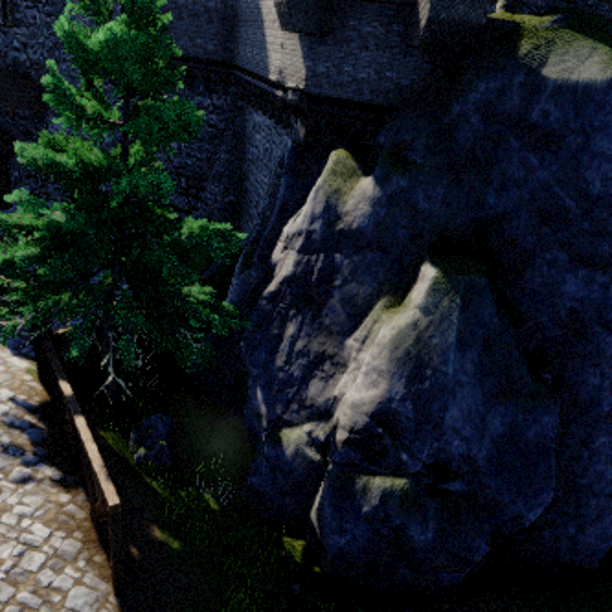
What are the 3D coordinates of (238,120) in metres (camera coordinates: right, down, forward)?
(-2.71, -7.60, 24.91)

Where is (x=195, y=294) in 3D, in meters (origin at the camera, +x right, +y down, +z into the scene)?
(-2.50, -0.22, 13.76)

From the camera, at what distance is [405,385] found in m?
11.3

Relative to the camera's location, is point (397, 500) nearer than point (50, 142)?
Yes

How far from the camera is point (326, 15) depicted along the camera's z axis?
14.0 m

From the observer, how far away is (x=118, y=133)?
25560 millimetres

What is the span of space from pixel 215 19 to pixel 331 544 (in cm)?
2051

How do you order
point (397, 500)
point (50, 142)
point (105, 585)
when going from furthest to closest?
point (50, 142)
point (397, 500)
point (105, 585)

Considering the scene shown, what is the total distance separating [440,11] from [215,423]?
36.8 ft

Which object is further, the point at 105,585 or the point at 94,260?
the point at 94,260

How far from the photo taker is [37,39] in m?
25.2

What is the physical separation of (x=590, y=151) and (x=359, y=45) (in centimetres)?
575

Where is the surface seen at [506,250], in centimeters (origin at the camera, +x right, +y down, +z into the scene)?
(419, -111, 1208)

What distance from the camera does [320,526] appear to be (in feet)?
39.1

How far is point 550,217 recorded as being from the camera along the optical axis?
11.9 m

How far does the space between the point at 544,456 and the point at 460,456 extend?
1.90 metres

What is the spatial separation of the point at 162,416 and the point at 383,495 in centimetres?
616

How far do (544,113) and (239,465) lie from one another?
10592 mm

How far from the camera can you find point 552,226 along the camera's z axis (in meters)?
11.9

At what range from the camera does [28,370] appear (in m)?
14.0

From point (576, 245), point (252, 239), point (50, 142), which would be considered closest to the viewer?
point (576, 245)

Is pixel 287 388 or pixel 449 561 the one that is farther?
pixel 287 388

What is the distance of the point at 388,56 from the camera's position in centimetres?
1361
